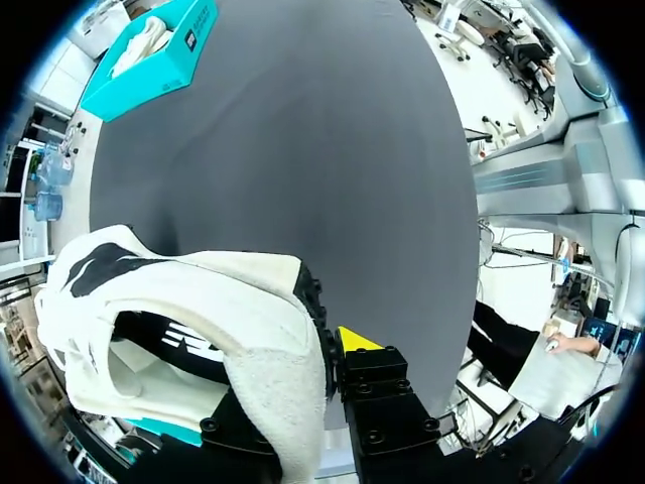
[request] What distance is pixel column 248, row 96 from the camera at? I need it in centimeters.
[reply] 33.0 centimeters
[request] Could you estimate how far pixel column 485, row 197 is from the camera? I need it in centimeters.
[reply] 62.8 centimeters
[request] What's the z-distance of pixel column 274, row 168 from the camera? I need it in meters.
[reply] 0.351 meters
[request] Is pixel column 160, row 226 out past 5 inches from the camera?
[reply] yes
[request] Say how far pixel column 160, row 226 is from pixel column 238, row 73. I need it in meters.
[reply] 0.362 meters
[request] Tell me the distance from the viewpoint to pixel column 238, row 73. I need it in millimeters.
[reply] 320 millimeters
